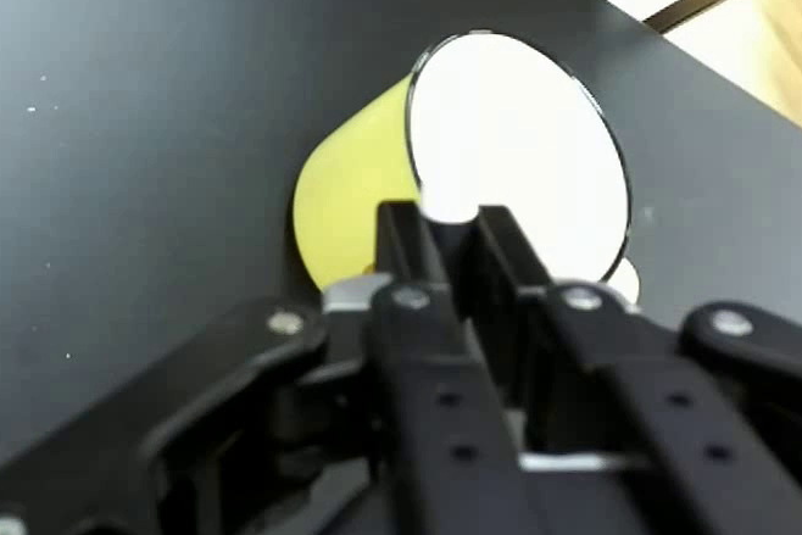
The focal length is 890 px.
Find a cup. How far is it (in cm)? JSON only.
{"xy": [357, 190], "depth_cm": 30.2}
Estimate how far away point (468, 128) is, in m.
0.302
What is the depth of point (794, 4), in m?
2.221
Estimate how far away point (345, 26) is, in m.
0.391
